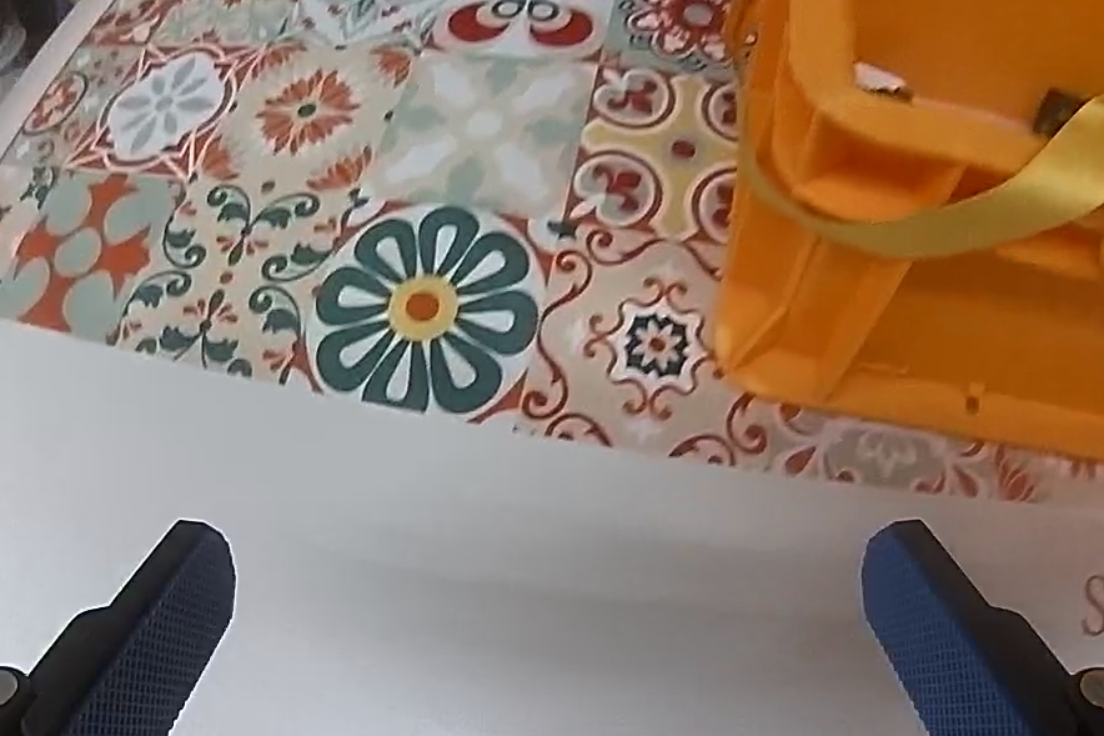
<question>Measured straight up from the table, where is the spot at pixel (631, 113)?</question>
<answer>0 mm</answer>
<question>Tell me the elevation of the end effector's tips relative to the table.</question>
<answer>127 mm</answer>
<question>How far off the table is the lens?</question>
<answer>257 mm</answer>
